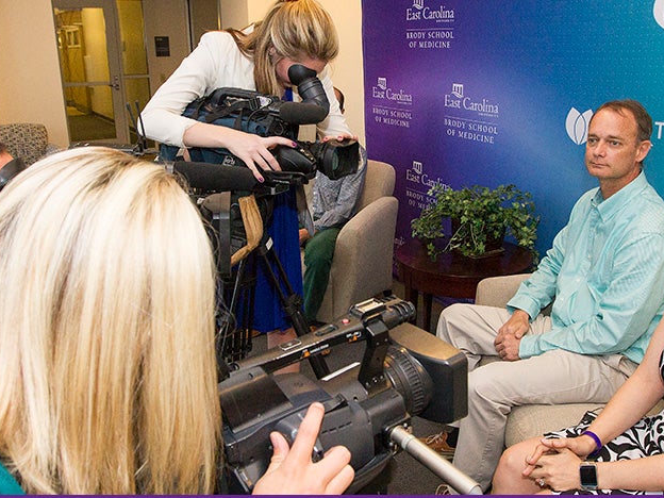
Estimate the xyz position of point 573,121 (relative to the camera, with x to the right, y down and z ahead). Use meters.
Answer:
(1.00, -0.52, 2.54)

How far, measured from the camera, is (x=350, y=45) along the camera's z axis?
4.92 metres

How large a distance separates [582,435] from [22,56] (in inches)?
285

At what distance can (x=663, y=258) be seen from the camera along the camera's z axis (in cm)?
180

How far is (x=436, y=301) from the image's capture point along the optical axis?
369 cm

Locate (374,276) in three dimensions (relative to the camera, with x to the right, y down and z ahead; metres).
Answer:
(0.22, 0.14, 3.24)

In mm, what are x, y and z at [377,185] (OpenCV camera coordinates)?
(251, -349, 3446)

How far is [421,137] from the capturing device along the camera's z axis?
3.60 meters

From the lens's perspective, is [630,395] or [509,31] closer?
[630,395]

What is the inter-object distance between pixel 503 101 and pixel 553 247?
904 mm

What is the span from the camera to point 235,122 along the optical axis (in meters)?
1.78

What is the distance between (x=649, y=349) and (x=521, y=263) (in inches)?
42.3

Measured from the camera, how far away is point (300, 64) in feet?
5.93

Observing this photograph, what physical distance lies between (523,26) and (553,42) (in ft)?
0.68

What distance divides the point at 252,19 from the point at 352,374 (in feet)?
17.9

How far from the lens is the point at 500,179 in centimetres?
303

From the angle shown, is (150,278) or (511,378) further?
(511,378)

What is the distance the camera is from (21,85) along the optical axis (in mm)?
7070

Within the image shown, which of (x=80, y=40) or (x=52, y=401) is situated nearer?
(x=52, y=401)

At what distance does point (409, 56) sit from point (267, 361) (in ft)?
9.95

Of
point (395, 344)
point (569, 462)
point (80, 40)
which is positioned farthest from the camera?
point (80, 40)

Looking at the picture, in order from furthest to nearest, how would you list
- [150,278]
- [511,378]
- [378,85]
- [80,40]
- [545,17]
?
[80,40] → [378,85] → [545,17] → [511,378] → [150,278]

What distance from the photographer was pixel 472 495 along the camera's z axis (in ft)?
2.17
